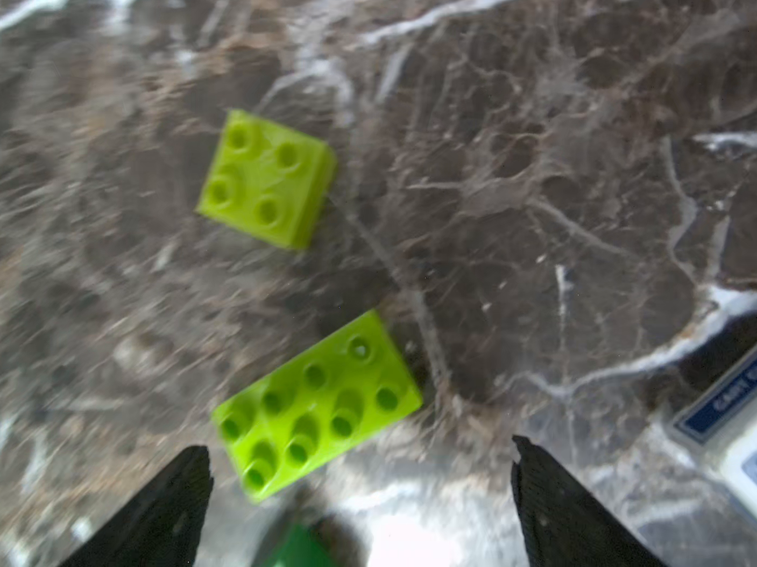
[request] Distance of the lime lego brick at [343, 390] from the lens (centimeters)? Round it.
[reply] 11 cm.
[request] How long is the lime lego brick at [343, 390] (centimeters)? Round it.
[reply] 6 cm.
